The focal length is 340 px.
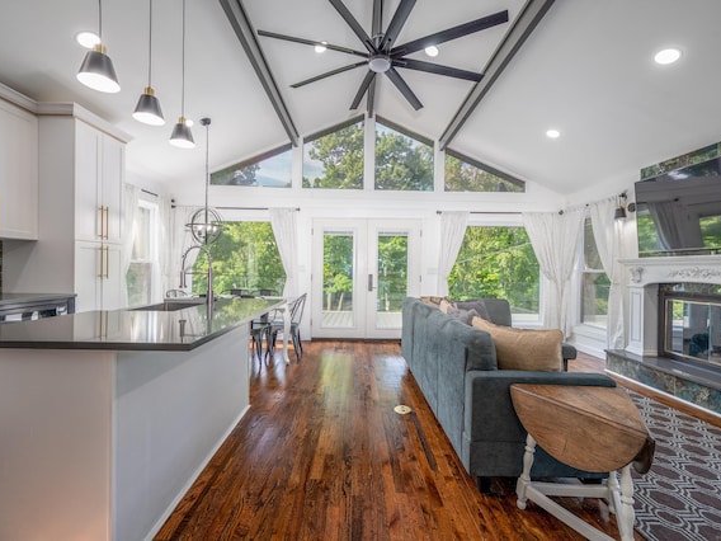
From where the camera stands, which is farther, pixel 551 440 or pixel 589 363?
pixel 589 363

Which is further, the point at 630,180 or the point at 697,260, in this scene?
the point at 630,180

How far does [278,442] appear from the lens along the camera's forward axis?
7.80 ft

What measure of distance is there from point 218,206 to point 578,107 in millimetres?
4983

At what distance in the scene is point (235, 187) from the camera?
218 inches

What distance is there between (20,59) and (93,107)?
0.69 m

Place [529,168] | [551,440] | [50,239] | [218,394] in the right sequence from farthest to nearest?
[529,168] → [50,239] → [218,394] → [551,440]

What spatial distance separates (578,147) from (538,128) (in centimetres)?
57

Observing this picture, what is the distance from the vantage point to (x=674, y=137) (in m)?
3.46

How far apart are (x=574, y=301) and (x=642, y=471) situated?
4.62 metres

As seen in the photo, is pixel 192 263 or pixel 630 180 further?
pixel 192 263

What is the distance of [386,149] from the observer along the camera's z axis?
5751 millimetres

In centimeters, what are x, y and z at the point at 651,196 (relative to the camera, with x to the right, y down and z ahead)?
(317, -81, 378)

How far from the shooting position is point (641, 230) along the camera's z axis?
4057 millimetres

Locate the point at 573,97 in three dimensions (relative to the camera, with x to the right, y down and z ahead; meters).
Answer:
(2.14, -1.75, 3.49)

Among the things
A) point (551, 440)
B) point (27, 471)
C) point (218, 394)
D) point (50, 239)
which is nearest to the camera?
point (27, 471)

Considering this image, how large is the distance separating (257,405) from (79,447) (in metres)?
1.79

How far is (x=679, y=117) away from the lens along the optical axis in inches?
126

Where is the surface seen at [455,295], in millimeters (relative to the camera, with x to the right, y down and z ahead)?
(1590, 417, 5782)

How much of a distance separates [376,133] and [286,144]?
151cm

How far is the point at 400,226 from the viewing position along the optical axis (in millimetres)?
5651

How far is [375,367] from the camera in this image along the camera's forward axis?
4196 millimetres

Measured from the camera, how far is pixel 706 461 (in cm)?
227
